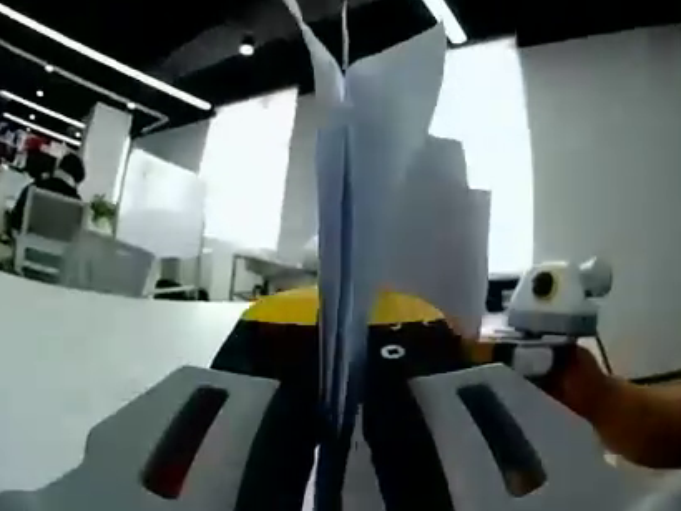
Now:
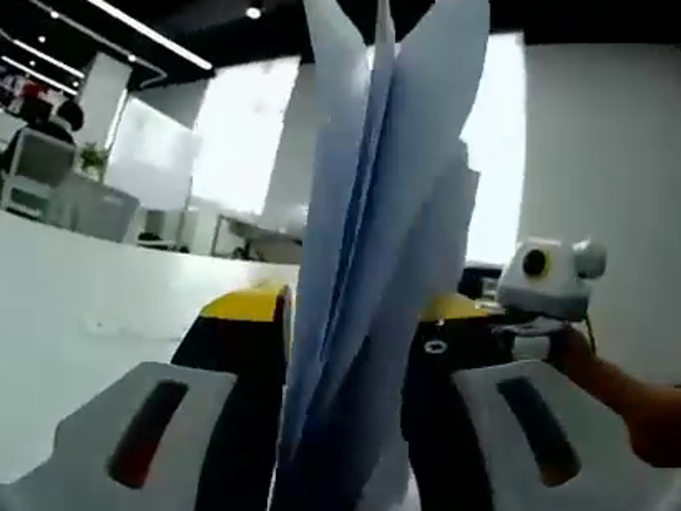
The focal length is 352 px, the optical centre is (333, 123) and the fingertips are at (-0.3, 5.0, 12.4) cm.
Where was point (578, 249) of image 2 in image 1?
[585, 269]
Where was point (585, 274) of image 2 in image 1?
[592, 293]
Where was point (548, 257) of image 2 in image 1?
[556, 279]
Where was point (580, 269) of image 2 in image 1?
[587, 288]
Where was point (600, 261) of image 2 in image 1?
[606, 279]
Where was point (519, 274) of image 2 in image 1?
[528, 296]
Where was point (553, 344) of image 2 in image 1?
[557, 357]
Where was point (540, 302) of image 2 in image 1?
[549, 322]
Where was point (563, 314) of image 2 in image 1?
[572, 331]
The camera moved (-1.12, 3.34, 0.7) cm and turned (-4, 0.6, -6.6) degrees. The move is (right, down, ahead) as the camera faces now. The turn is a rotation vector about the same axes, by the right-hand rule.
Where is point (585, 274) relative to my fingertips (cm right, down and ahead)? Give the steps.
In image 1: (592, 293)
Lens distortion: too large to triangulate
Depth by eye ≈ 21.5 cm
Right of the camera ≈ 20.9 cm
Down from the camera ≈ 12.5 cm
Offset = (right, down, depth) - fingertips = (20.9, 12.5, 21.5) - (-0.3, 5.0, 12.4) = (21.2, 7.5, 9.1) cm
Is that point where the fingertips would close? no
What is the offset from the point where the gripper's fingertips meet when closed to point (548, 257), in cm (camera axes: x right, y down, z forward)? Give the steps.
In image 1: (556, 279)
Lens distortion: too large to triangulate
Depth by eye ≈ 23.1 cm
Right of the camera ≈ 17.5 cm
Down from the camera ≈ 10.9 cm
Offset = (right, down, depth) - fingertips = (17.5, 10.9, 23.1) - (-0.3, 5.0, 12.4) = (17.8, 5.9, 10.7) cm
Is that point where the fingertips would close? no
